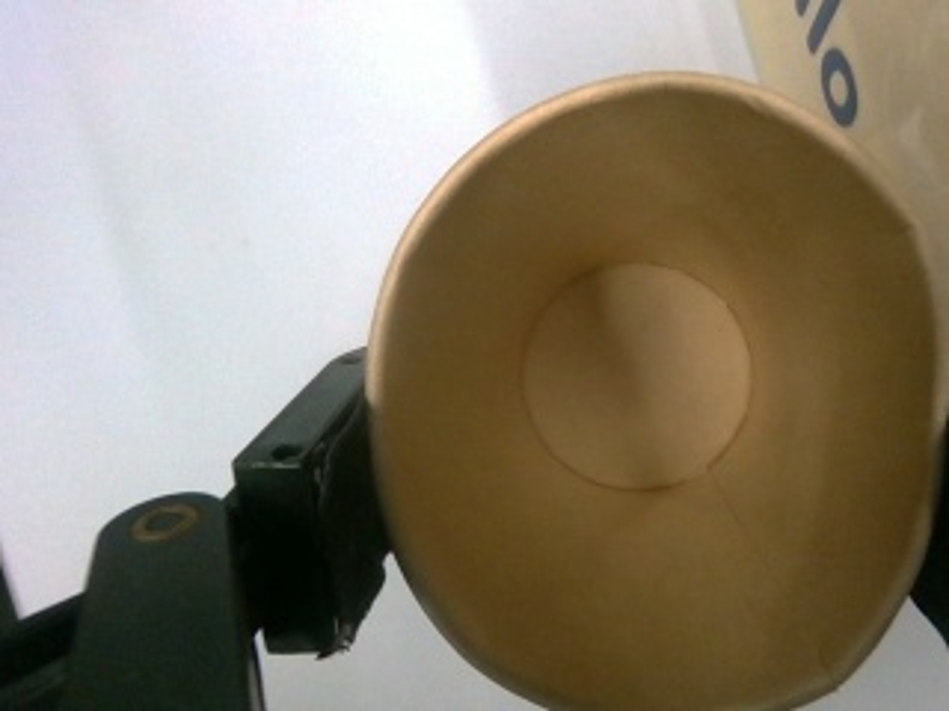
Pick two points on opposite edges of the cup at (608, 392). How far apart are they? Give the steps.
Real size ≈ 6.6 cm
Edge pixels: (369, 392), (947, 392)
Apparent size = 947 - 369 = 578 px
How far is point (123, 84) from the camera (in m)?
0.183
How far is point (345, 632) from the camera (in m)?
0.072
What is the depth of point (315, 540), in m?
0.067
